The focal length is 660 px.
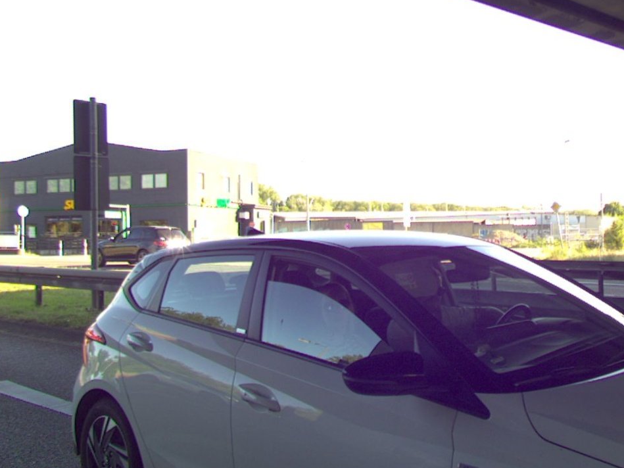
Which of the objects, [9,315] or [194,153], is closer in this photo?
[9,315]

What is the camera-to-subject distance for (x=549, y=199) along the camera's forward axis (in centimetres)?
2935

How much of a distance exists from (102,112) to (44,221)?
1818 inches

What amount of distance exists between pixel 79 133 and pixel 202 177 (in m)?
39.9

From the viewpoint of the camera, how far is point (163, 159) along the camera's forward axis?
50115 millimetres

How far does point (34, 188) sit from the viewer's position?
181 ft

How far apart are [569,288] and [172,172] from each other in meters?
48.0

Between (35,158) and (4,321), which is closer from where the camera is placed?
(4,321)

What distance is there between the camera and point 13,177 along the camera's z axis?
183 ft

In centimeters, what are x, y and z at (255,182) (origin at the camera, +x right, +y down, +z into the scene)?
(-474, -443, 5842)

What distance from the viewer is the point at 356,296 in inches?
166

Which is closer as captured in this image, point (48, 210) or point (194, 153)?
point (194, 153)

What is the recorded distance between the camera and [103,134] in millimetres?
11823

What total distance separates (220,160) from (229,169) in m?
1.76

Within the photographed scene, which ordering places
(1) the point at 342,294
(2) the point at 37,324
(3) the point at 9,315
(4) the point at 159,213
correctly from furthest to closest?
(4) the point at 159,213, (3) the point at 9,315, (2) the point at 37,324, (1) the point at 342,294

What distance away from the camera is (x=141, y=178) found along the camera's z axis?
5090 centimetres

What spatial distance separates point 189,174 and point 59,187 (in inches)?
454

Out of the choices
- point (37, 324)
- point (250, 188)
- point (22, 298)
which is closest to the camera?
point (37, 324)

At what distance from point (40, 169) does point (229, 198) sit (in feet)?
48.6

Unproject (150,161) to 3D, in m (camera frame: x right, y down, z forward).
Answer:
(-11.78, -5.30, 50.57)

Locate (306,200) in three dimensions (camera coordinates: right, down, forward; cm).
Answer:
(-36, -398, 7886)

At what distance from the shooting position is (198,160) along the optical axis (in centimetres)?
5039

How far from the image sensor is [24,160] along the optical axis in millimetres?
55513
